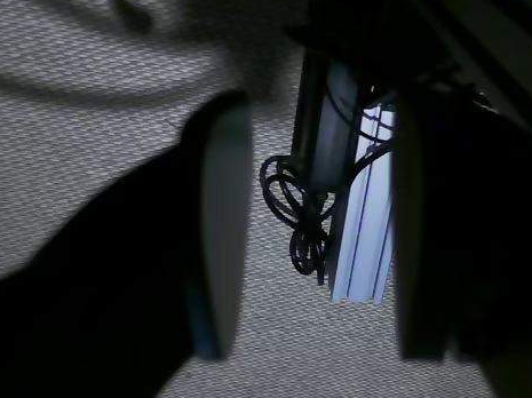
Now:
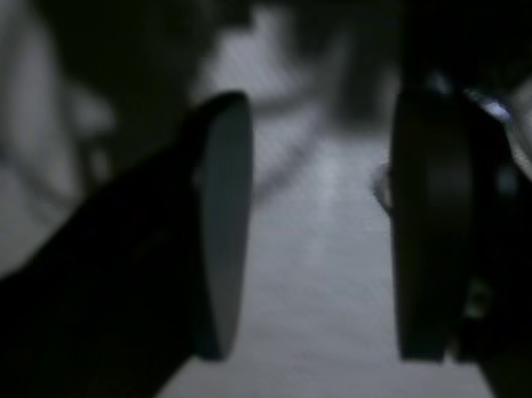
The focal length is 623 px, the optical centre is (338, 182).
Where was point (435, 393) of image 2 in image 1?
[300, 387]
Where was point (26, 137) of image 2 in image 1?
out of view
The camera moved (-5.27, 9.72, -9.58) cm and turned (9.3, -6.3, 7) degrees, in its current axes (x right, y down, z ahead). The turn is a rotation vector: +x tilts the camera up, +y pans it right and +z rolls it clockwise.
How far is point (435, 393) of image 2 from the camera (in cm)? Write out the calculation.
In image 1: (300, 387)
Lens distortion: small
With the camera's turn undone = (300, 387) rotated by (-9.3, 6.3, -7) degrees = (402, 506)
Shift in y = 506 - 393 = 113 px
Pixels from centre = 506 - 182 = 324 px
Depth = (focal length * move down - pixels from centre * move ahead) / shift = (623 * 9.72 - 324 * (-9.58)) / 113 = (6055.56 - (-3103.92)) / 113 = 9159.48 / 113 = 81.1 cm
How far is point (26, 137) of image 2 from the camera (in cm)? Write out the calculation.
In image 1: out of view, so can't triangulate
Depth ~ 73.6 cm
